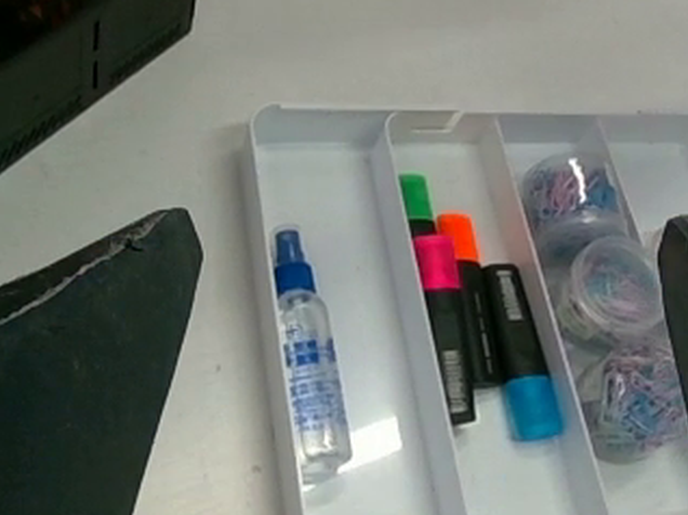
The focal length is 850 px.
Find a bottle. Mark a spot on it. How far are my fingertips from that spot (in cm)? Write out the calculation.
Where the fingertips would meet: pixel (424, 231), depth ~ 14.9 cm
Bottle: pixel (310, 353), depth ~ 43.7 cm
Ahead = object depth - fingertip depth = 43.7 - 14.9 = 28.8 cm
Right of the fingertips ~ -6.9 cm
Down from the fingertips ~ 9.5 cm
Straight-line distance = sqrt(ahead**2 + right**2 + down**2) = sqrt(28.8**2 + (-6.9)**2 + 9.5**2) = 31.1 cm
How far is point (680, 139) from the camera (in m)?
0.646
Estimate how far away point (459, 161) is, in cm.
57.1
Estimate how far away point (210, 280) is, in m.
0.471
